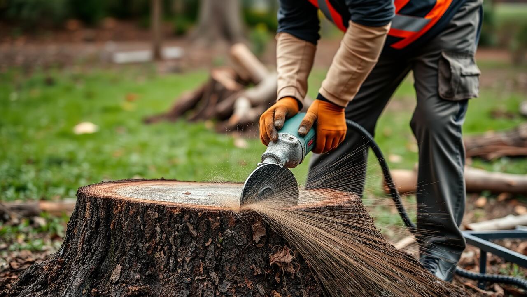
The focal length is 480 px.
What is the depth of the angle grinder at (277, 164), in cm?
189.0
